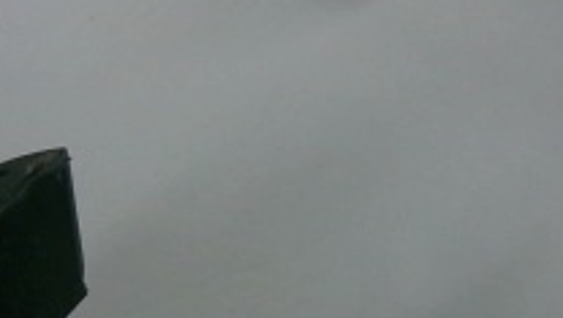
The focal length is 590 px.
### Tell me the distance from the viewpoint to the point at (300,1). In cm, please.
Close to 24.0 cm.

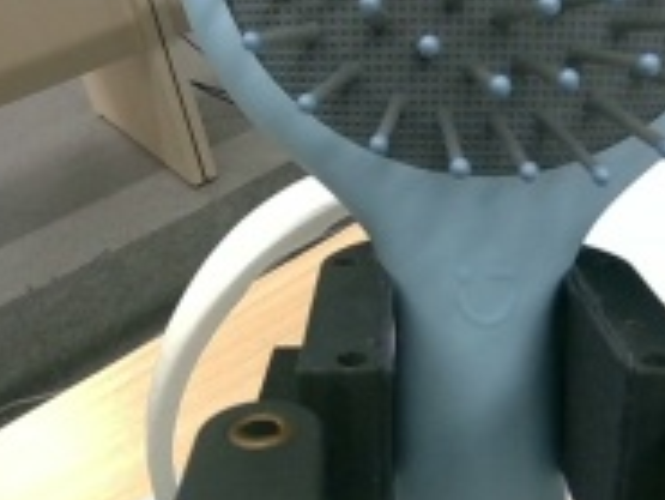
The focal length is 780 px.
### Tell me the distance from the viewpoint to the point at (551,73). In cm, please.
Close to 8.1 cm.

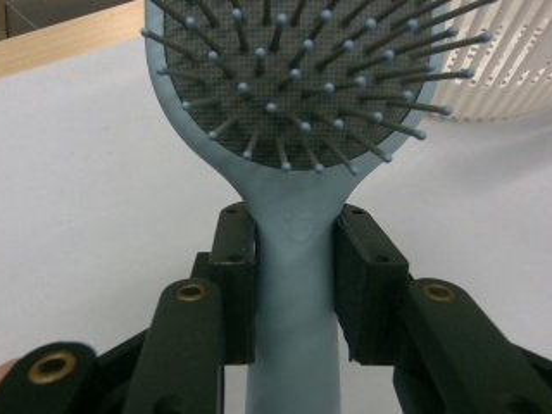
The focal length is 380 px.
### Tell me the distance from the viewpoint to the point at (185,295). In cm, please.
Close to 7.0 cm.

